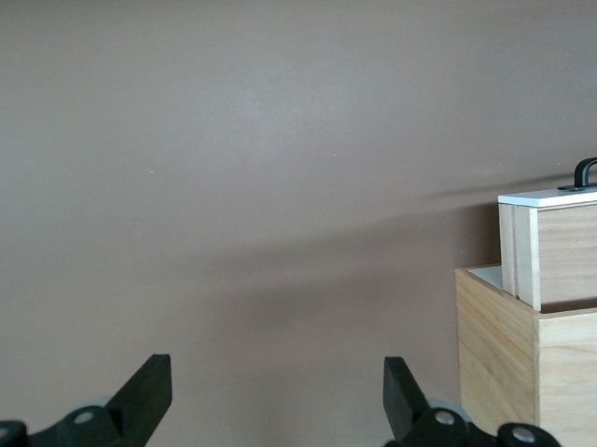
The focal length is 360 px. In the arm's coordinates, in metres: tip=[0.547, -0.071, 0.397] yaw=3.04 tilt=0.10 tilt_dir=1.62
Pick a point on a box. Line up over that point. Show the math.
Box: pixel (548, 227)
Where the gripper would land: (290, 219)
Offset right in the picture ≈ 0.320 m
Offset up in the picture ≈ 0.004 m
Picture right, in the arm's axes = (cos(yaw), sin(yaw)) = (cos(3.04), sin(3.04)) = (-0.995, 0.101)
Picture up, in the arm's axes = (-sin(yaw), cos(yaw)) = (-0.101, -0.995)
Move = offset right × picture right + offset up × picture up = 0.320 × (-0.995, 0.101) + 0.004 × (-0.101, -0.995) = (-0.319, 0.028) m
Target = tip + move = (0.547, -0.071) + (-0.319, 0.028) = (0.228, -0.043) m
Length of the move = √((-0.319)² + 0.028²) = 0.320 m
Already lined up (within 0.02 m)? 0.320 ≥ 0.02, so no
